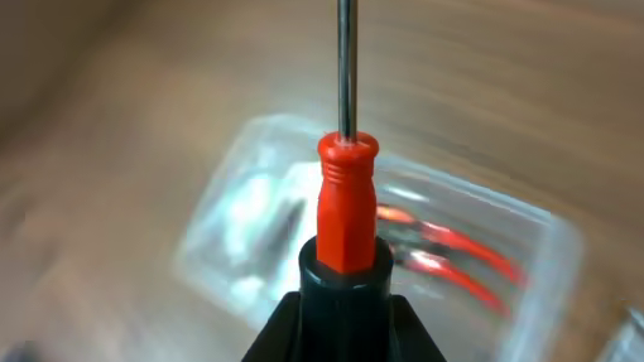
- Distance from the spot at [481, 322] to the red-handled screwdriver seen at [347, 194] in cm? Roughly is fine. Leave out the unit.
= 37
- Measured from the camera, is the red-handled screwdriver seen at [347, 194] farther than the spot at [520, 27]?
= nope
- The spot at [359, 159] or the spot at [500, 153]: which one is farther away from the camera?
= spot at [500, 153]
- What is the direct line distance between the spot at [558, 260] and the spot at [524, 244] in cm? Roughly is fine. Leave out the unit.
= 3
